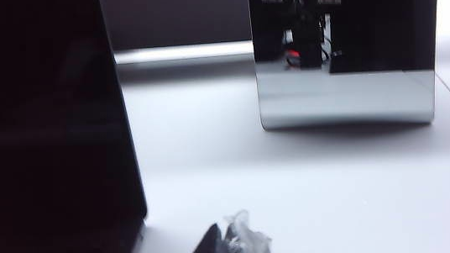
[request] remaining fingertip advance to the laptop at pixel (66, 208) in mm? Answer in a sentence.
[reply] For the fingertips to be even with the laptop at pixel (66, 208), the arm must advance 150 mm.
[request] side-to-side offset of the laptop at pixel (66, 208) from fingertips
I need it in mm. Answer in a sentence.
[reply] The lateral shift required before the jaws line up with the laptop at pixel (66, 208) is 155 mm to the left.
